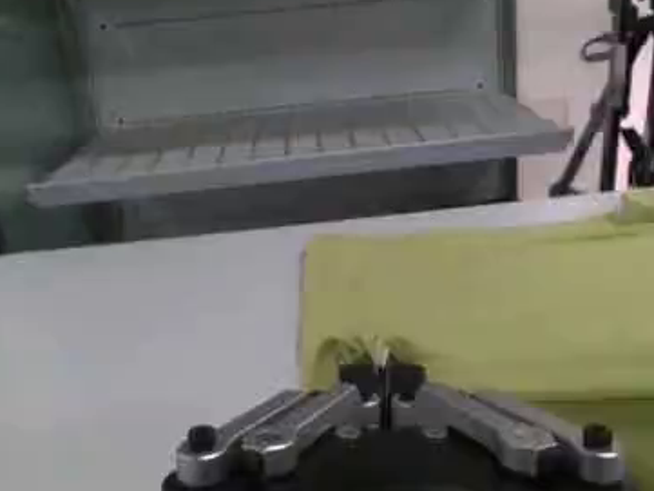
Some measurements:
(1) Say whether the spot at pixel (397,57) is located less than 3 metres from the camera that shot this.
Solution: yep
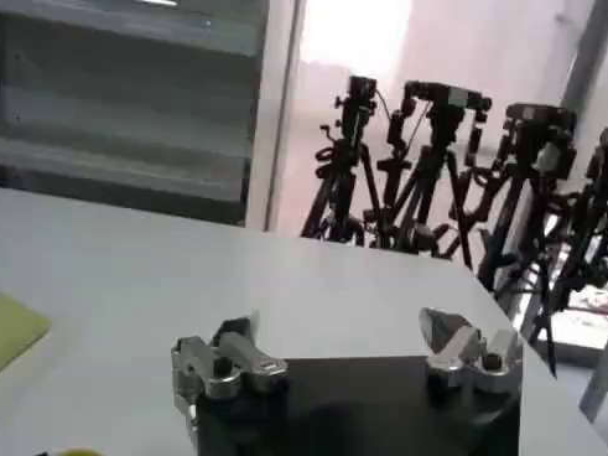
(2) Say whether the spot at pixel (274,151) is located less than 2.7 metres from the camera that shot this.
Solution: yep
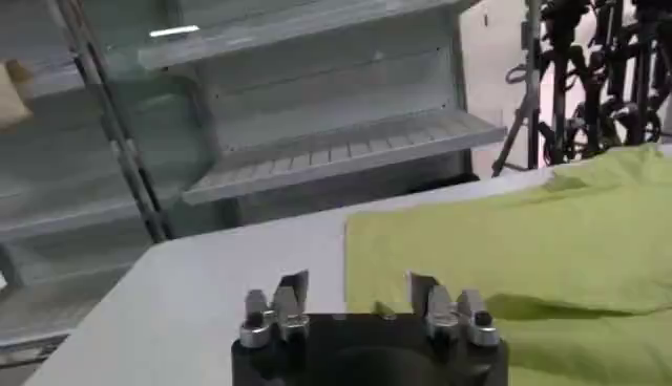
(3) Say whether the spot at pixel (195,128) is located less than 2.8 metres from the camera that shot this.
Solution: yep
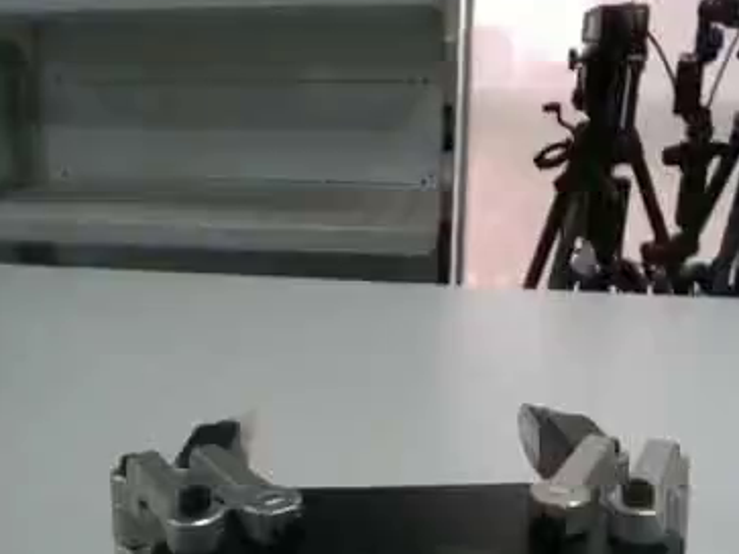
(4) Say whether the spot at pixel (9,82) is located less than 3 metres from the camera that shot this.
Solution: yep
